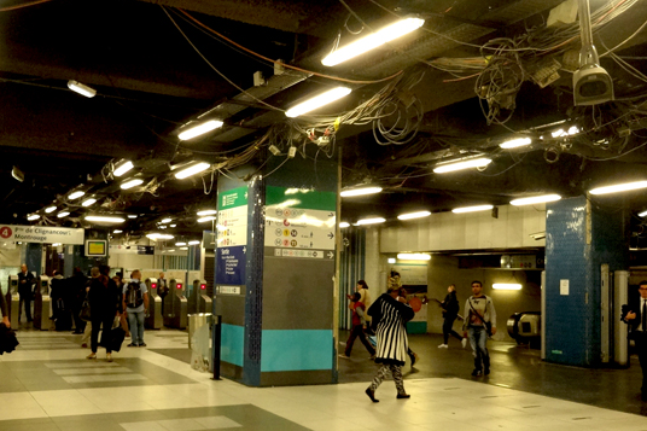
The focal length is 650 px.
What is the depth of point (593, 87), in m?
3.754
